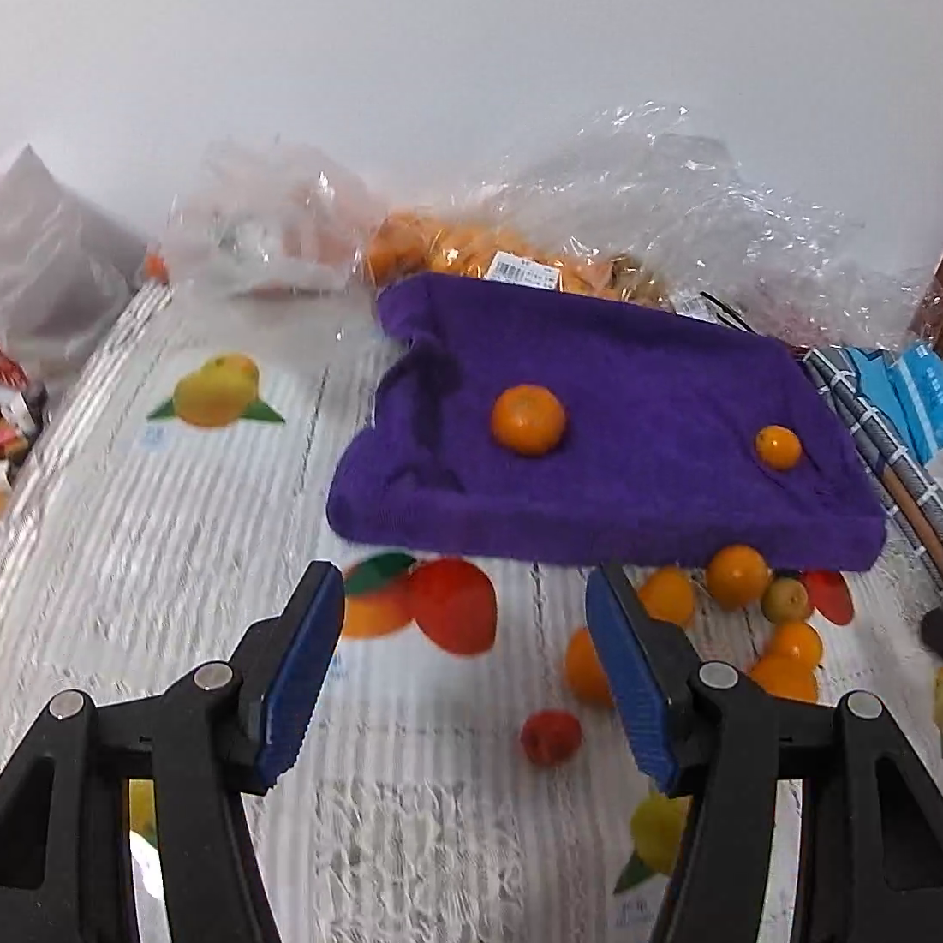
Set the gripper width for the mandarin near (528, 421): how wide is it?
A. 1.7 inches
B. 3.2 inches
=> A
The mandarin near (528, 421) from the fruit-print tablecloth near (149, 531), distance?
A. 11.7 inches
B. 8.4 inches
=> B
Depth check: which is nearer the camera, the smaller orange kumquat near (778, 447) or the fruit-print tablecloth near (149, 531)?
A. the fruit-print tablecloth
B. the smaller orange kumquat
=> A
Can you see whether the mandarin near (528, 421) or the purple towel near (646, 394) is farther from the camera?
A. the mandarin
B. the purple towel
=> B
